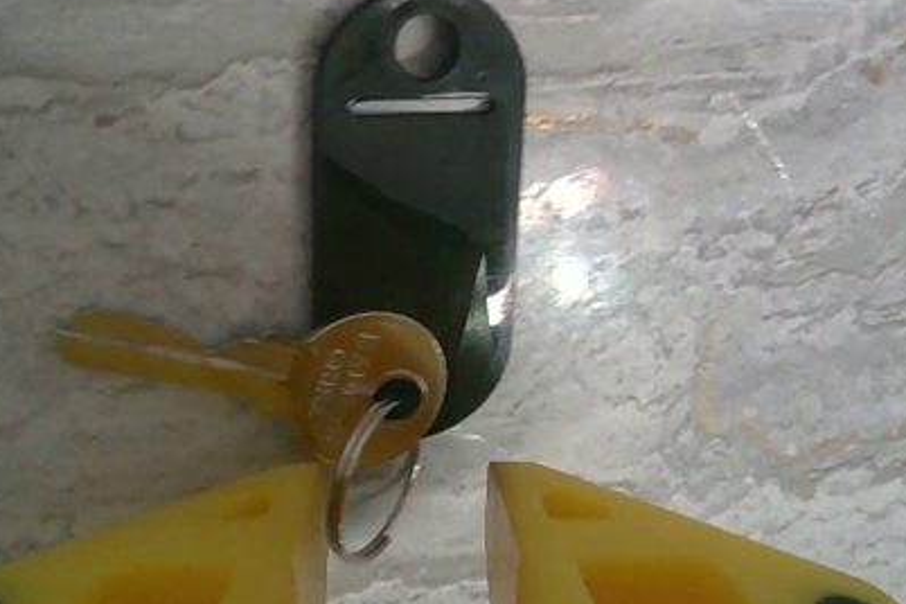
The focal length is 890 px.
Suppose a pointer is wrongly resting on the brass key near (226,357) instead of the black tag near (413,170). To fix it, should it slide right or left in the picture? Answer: right
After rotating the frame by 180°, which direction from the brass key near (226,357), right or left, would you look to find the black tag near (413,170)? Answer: left
